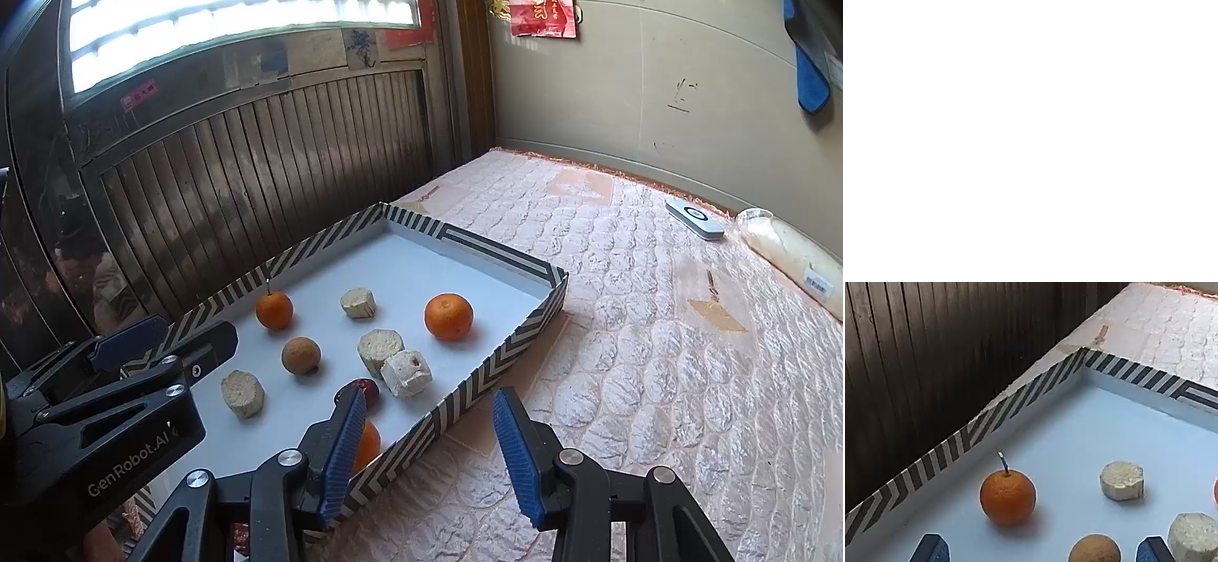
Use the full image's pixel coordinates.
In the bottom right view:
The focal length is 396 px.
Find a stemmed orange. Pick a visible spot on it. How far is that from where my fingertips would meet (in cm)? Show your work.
Where the fingertips would meet: at (1039, 553), depth: about 13.1 cm
Stemmed orange: at (1008, 498), depth: about 21.6 cm
Forward = object depth - fingertip depth = 21.6 - 13.1 = 8.5 cm
Right of the fingertips: about -1.8 cm
Down from the fingertips: about -0.8 cm
Total distance = sqrt(forward^2 + right^2 + down^2) = sqrt(8.5^2 + (-1.8)^2 + (-0.8)^2) = 8.7 cm
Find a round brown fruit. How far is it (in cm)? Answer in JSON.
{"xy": [1095, 559], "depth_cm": 18.9}
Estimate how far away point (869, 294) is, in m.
0.31
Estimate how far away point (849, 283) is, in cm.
28.7
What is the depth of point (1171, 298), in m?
0.57
